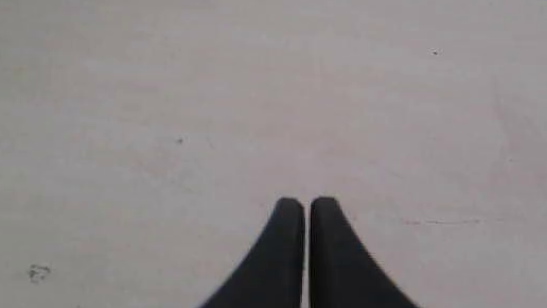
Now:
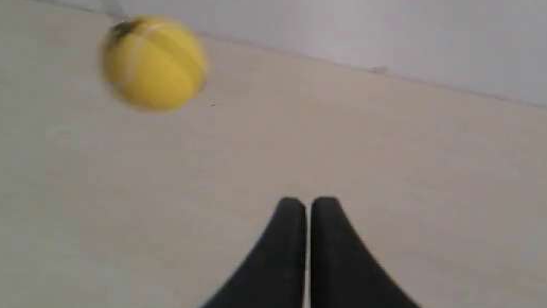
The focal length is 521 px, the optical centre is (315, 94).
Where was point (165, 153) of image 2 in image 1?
out of view
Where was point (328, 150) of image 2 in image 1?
[155, 3]
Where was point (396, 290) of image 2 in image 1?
on the gripper
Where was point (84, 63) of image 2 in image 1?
out of view
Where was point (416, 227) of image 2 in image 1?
[234, 47]
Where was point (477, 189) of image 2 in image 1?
[282, 21]
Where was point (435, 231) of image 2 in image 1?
[249, 47]
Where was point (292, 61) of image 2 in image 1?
out of view
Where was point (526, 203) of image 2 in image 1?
[318, 27]
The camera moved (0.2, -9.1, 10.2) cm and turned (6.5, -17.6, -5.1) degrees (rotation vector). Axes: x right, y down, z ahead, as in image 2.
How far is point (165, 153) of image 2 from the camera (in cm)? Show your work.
Same point in image 1: out of view, so can't triangulate
Depth by eye ≈ 48.4 cm
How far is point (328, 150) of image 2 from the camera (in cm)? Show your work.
Same point in image 1: (155, 3)
Lens distortion: small
Corrected for the turn = (155, 3) rotated by (-6.5, 17.6, 5.1) degrees = (326, 60)
Disparity in y = 60 − 150 = -90 px
Pixels from centre = 60 − 94 = -34 px
Depth = (focal length × move down − pixels from centre × move ahead) ÷ disparity = (521 × (-9.1) − (-34) × 10.2) ÷ (-90) = (-4741.1 − (-346.8)) ÷ (-90) = -4394.3 ÷ (-90) = 48.8 cm
